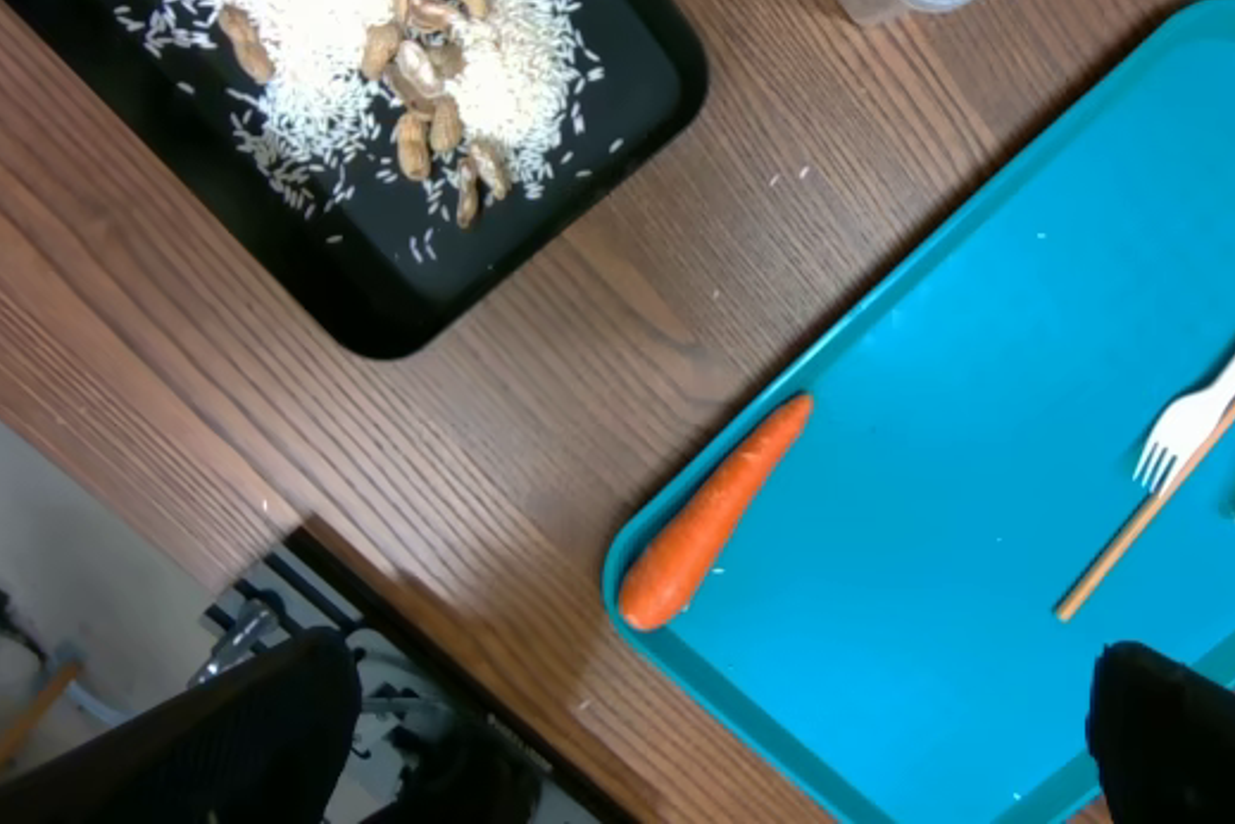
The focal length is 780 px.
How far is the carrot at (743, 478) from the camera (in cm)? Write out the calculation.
Actual size ≈ 13.6 cm
Edge pixels: (628, 623), (809, 397)
Apparent size = √((809 - 628)² + (623 - 397)²) = 290 px
Distance from the camera = focal length × actual size / apparent size = 780 × 13.6 / 290 = 36.6 cm
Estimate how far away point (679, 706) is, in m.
0.408
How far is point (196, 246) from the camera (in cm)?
32.9
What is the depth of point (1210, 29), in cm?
33.3
